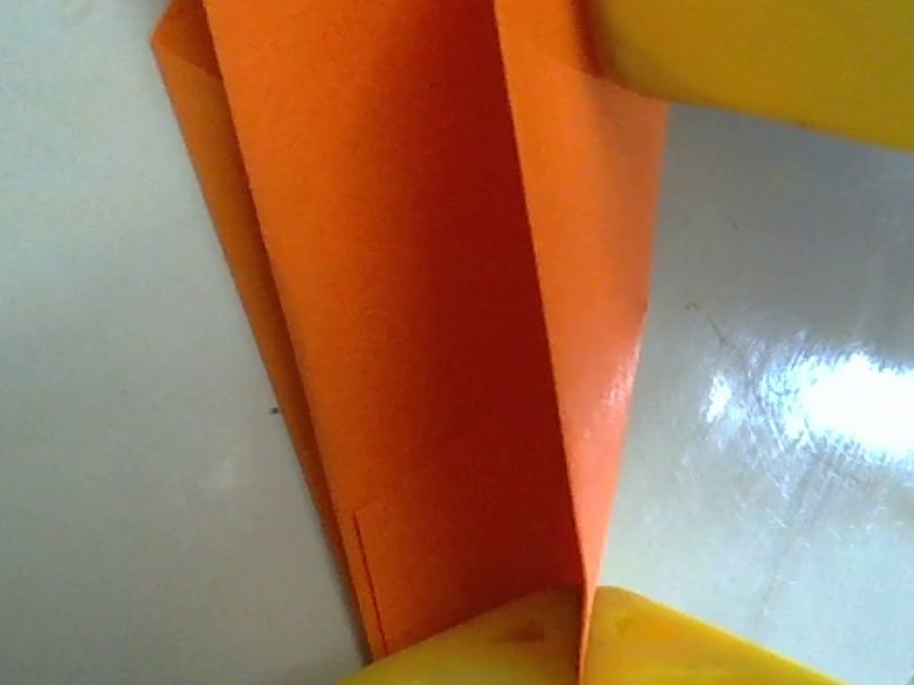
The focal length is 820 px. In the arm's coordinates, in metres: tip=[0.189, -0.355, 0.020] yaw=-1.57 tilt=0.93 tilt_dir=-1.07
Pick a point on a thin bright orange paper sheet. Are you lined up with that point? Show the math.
Thin bright orange paper sheet: pixel (402, 245)
Spot straight below the gripper: (539, 616)
Offset right in the picture: about -0.024 m
Offset up in the picture: about 0.044 m
Picture right, in the arm's axes = (cos(yaw), sin(yaw)) = (cos(-1.57), sin(-1.57)) = (0.001, -1.000)
Picture up, in the arm's axes = (-sin(yaw), cos(yaw)) = (1.000, 0.001)
Move = offset right * picture right + offset up * picture up = -0.024 * (0.001, -1.000) + 0.044 * (1.000, 0.001) = (0.044, 0.024) m
Target = tip + move = (0.189, -0.355) + (0.044, 0.024) = (0.233, -0.331) m
Distance to move = sqrt(0.044^2 + 0.024^2) = 0.050 m
Lined up (within 0.02 m)? 0.050 >= 0.02, so no
